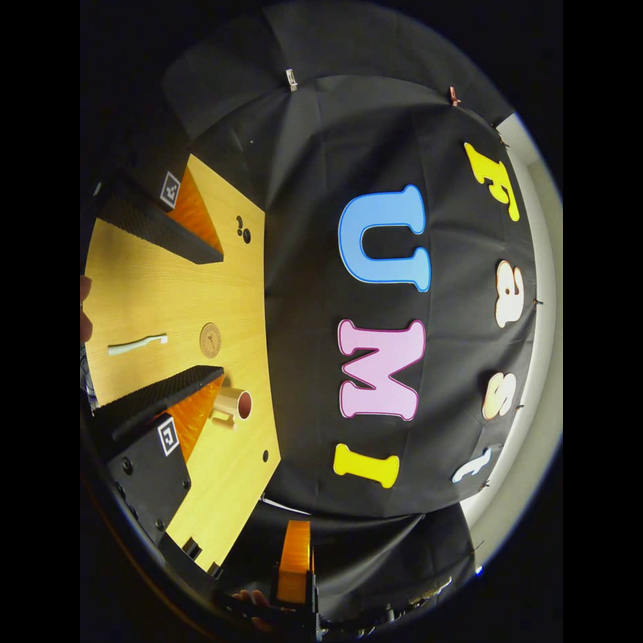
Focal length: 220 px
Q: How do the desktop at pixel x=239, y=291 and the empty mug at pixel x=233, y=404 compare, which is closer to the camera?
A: the empty mug
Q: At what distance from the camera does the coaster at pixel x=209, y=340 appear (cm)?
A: 48.2 cm
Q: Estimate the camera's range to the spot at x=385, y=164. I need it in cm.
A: 53.9 cm
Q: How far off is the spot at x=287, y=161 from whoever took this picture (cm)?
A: 60.6 cm
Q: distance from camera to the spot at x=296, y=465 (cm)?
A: 83.8 cm
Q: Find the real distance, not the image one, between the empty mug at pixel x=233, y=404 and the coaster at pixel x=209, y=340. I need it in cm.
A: 17.5 cm
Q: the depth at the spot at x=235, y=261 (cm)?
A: 58.9 cm
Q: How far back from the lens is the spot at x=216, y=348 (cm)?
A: 50.8 cm
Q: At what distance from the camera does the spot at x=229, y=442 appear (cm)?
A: 52.0 cm
